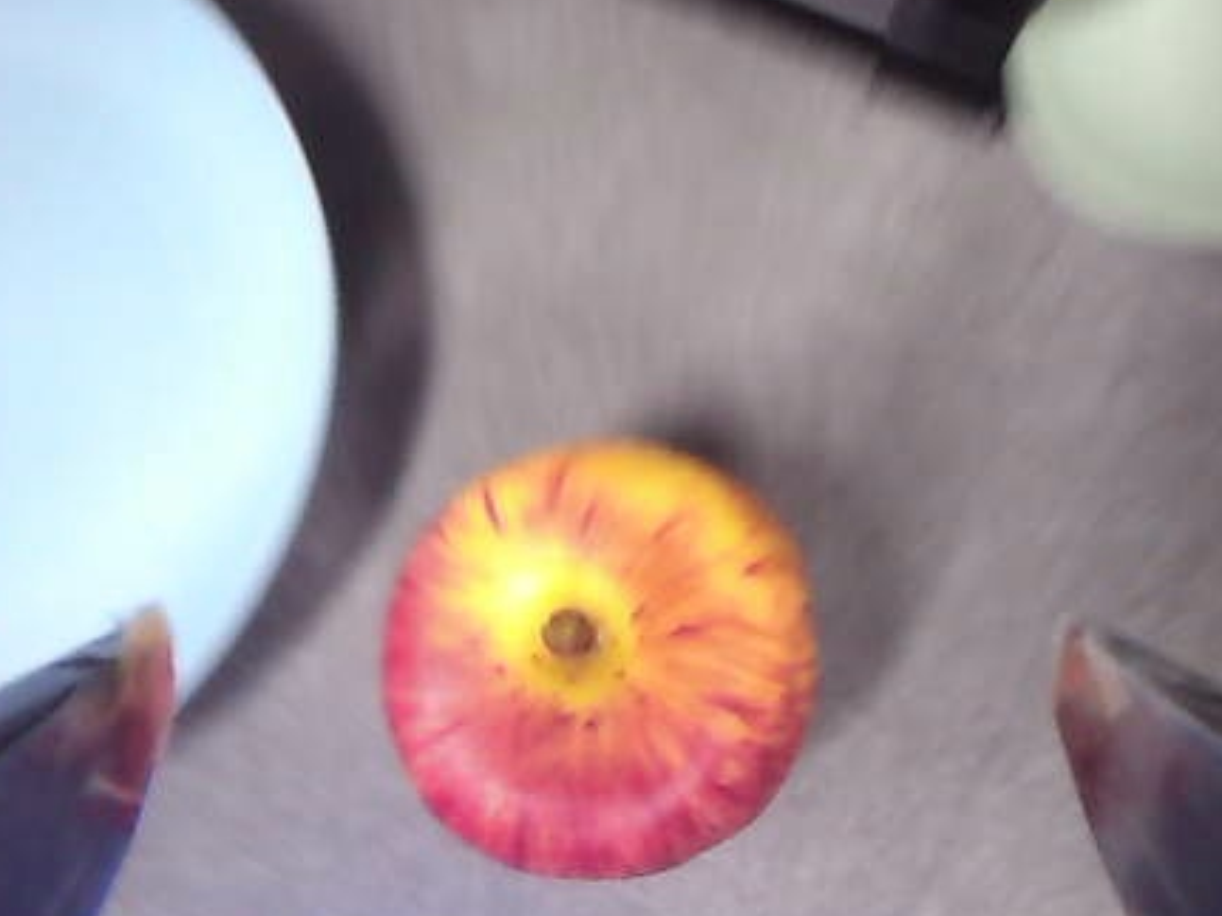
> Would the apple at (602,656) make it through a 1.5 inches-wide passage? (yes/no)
No
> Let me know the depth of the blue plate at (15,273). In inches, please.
10.9
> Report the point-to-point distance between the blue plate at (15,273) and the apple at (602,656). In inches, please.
6.7
